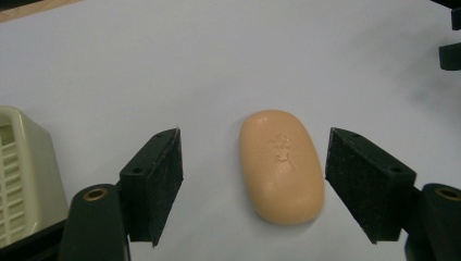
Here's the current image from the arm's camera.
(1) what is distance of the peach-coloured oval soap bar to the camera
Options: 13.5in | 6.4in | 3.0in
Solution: 6.4in
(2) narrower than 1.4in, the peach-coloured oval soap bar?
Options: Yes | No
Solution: No
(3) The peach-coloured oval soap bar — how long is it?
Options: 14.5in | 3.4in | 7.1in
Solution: 3.4in
